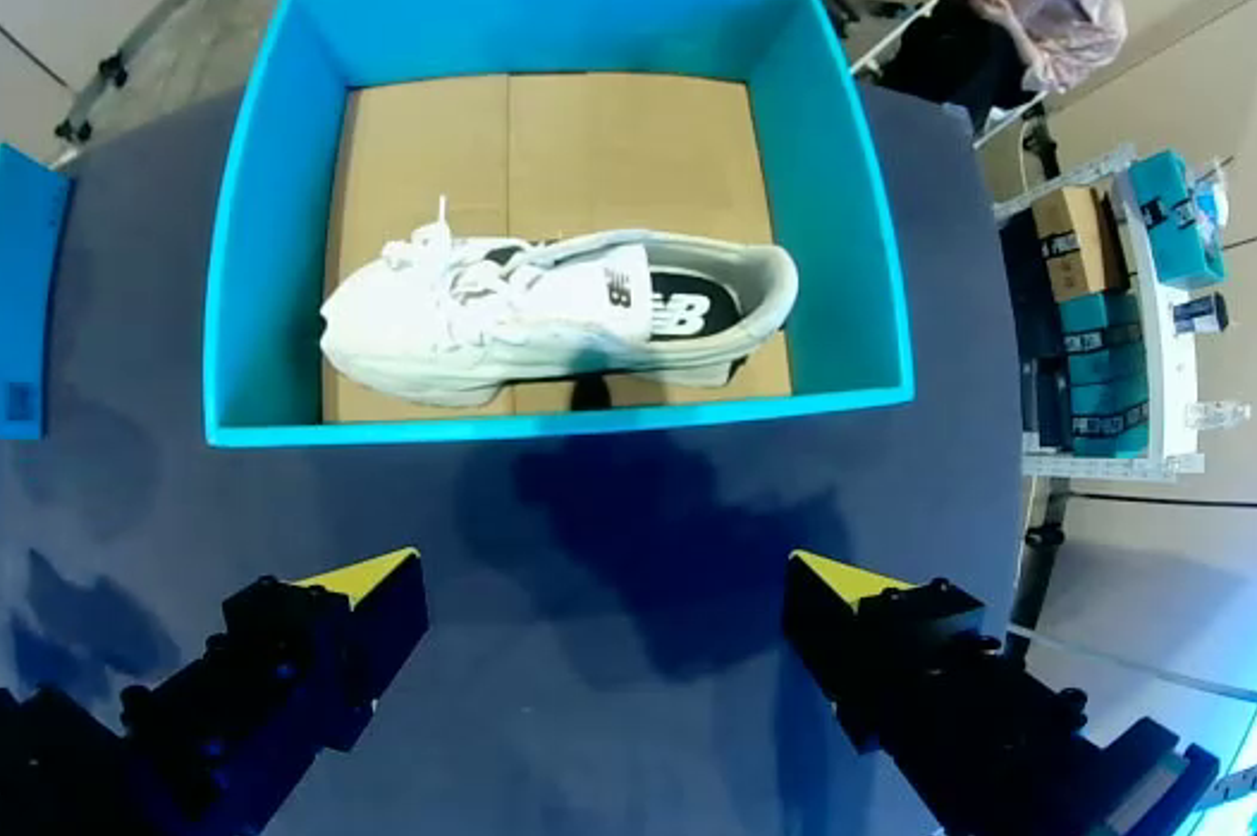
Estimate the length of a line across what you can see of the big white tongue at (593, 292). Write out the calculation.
Real size ≈ 6.3 cm
Opposite edges: (529, 292), (651, 292)
Apparent size = 651 - 529 = 122 px
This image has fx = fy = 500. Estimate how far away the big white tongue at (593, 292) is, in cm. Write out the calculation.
Distance from the camera = focal length × real size / apparent size = 500 × 6.3 / 122 = 25.8 cm
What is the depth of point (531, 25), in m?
0.307
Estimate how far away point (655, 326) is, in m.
0.320
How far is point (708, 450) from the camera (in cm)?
36.4
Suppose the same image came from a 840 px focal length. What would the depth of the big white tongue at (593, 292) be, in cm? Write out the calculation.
Distance from the camera = focal length × real size / apparent size = 840 × 6.3 / 122 = 43.4 cm
